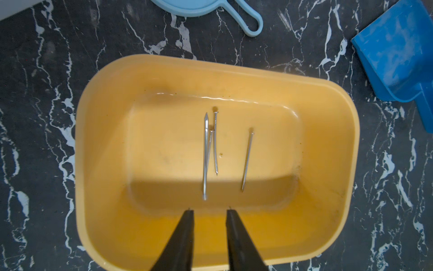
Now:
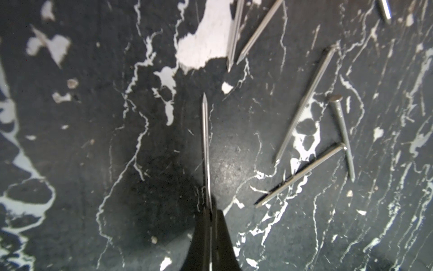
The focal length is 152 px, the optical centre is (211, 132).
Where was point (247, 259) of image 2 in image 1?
out of view
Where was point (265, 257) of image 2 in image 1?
out of view
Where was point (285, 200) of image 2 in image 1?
out of view
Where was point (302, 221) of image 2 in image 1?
out of view
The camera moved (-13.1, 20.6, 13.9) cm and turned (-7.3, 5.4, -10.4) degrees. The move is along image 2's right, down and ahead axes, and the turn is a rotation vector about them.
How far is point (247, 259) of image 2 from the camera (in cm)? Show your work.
Same point in image 1: out of view, so can't triangulate
Depth by eye ≈ 11.2 cm
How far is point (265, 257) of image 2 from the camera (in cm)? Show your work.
Same point in image 1: out of view, so can't triangulate
Depth by eye ≈ 11.6 cm
